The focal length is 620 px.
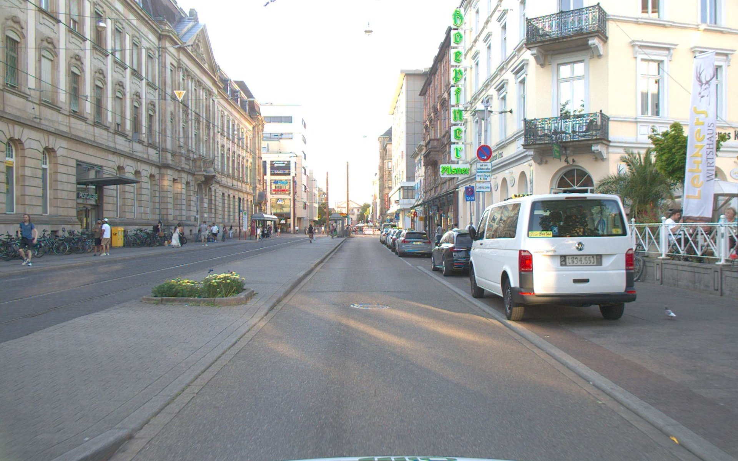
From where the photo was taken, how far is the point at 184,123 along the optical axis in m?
58.0

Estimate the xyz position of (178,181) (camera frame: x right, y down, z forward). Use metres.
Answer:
(-17.61, -3.89, 55.56)

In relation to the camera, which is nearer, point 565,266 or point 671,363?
point 671,363

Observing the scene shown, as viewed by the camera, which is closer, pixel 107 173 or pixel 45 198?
pixel 45 198

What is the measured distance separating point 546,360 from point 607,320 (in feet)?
9.91

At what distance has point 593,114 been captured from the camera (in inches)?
962

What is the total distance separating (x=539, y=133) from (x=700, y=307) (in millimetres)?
14978

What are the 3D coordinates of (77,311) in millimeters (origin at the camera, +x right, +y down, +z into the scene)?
(-4898, 1328, 10200)

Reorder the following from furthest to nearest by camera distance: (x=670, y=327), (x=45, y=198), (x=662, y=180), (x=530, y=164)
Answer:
(x=45, y=198), (x=530, y=164), (x=662, y=180), (x=670, y=327)

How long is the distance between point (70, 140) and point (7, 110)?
6.49m

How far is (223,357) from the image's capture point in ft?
23.6

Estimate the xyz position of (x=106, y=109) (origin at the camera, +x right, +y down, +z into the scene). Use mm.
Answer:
(-17895, -7438, 41317)

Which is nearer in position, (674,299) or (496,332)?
(496,332)

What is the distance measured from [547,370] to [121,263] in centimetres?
2050

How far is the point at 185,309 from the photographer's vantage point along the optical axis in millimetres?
10732

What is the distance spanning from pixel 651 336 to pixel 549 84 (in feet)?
62.2

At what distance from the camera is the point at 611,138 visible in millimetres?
24044

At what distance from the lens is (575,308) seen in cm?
1110

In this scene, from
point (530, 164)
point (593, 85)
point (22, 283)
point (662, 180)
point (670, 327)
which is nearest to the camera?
point (670, 327)

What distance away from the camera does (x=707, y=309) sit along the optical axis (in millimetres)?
10464

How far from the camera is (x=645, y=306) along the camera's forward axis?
11.0 m

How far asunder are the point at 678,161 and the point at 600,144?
7.32 metres

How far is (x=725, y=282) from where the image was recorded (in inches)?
492
